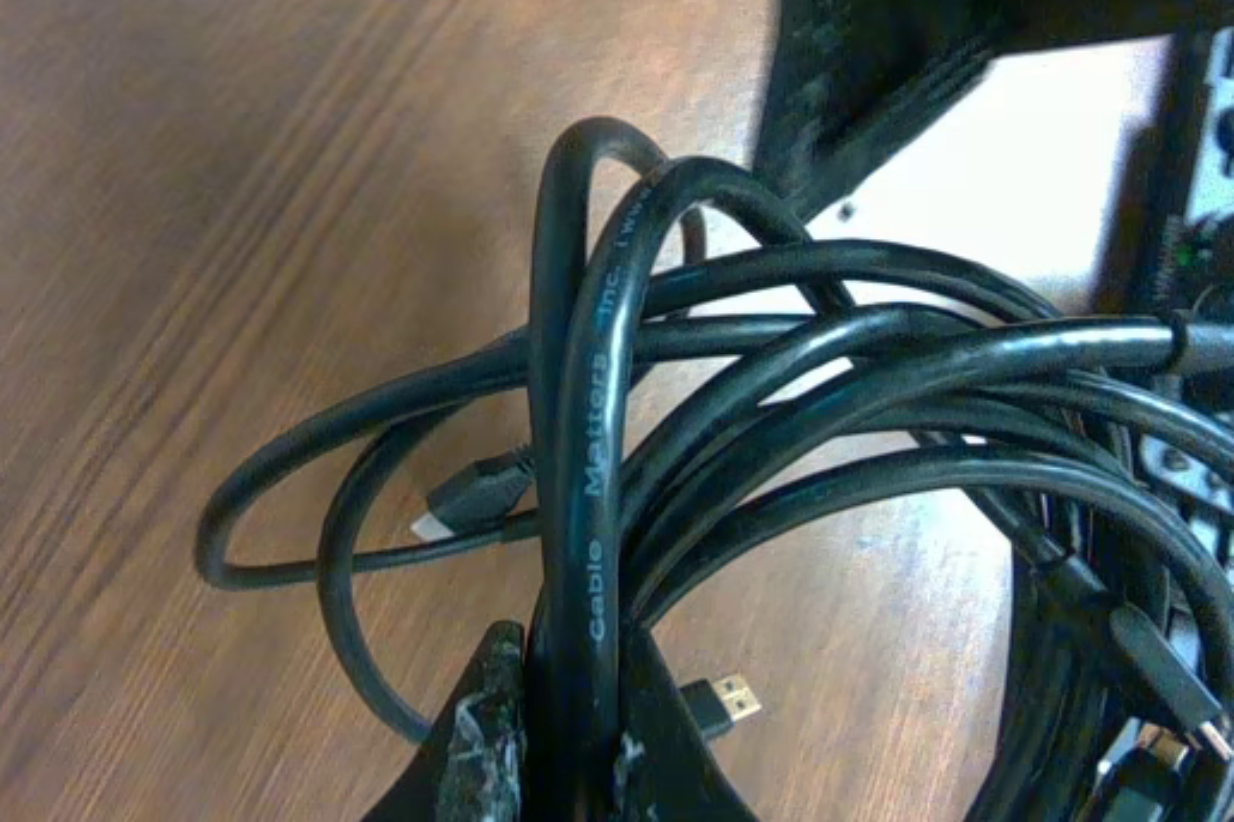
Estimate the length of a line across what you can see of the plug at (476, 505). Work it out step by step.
Actual size ≈ 2.1 cm
Edge pixels: (464, 468), (484, 527)
Size in the image = √((484 - 464)² + (527 - 468)²) = 62 px
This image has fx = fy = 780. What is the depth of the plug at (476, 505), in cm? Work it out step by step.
Depth = focal length × actual size / size in the image = 780 × 2.1 / 62 = 26.4 cm
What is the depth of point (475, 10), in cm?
31.6
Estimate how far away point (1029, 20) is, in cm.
17.0
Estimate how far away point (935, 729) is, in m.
0.295
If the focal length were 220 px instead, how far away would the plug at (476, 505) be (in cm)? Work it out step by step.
Depth = focal length × actual size / size in the image = 220 × 2.1 / 62 = 7.5 cm
